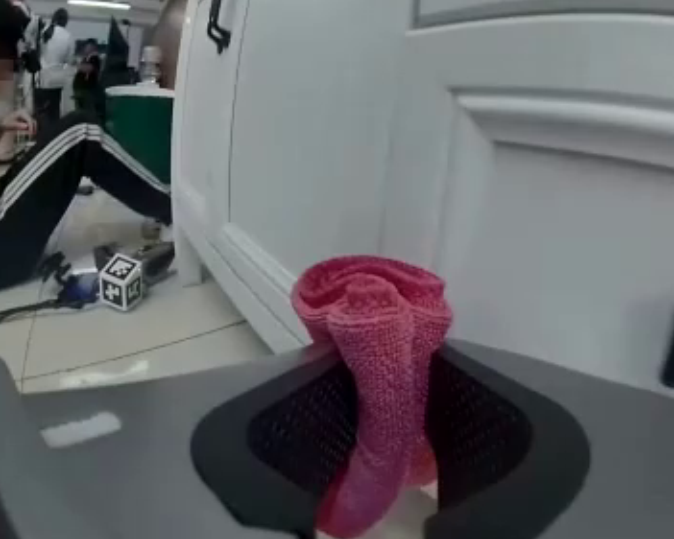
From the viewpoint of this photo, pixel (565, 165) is 8 cm away.
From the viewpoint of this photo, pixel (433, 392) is 10 cm away.
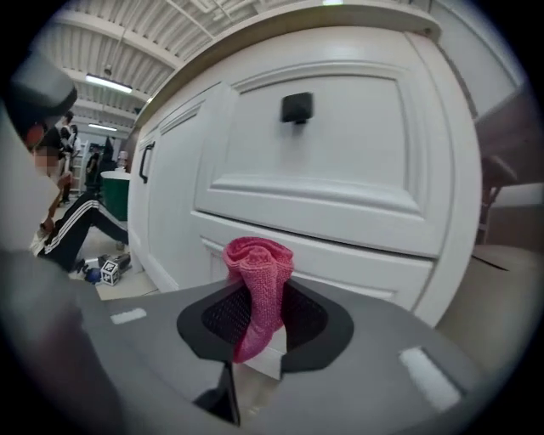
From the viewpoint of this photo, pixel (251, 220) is 13 cm away.
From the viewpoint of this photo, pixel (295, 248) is 11 cm away.
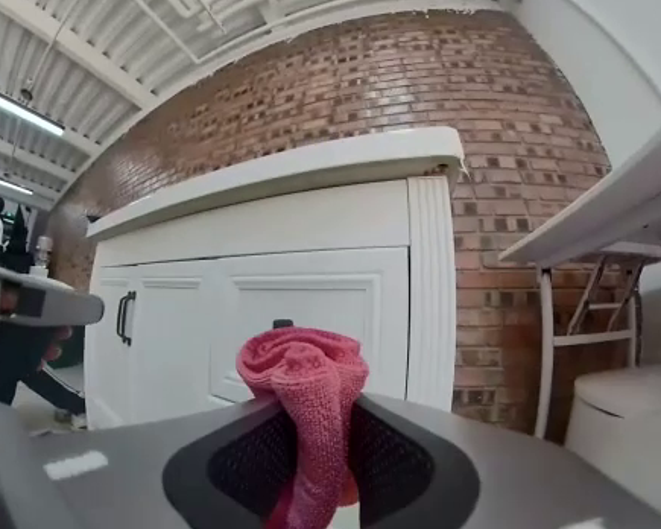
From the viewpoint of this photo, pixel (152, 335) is 39 cm away.
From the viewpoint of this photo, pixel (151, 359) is 38 cm away.
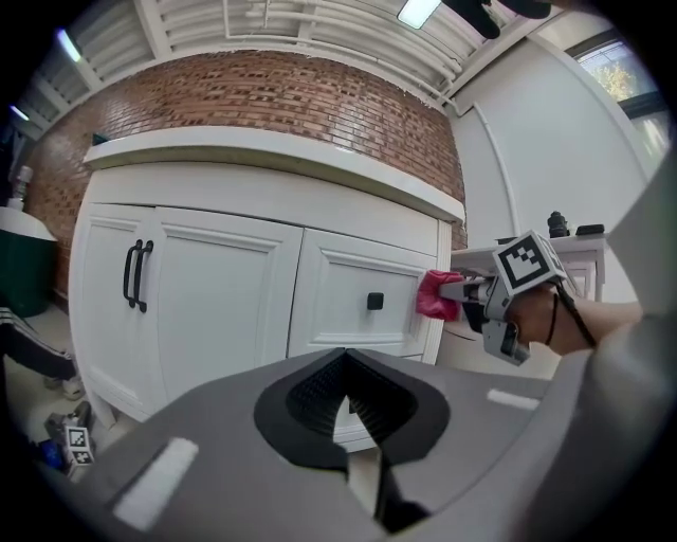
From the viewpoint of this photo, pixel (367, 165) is 25 cm away.
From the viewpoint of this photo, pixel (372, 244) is 28 cm away.
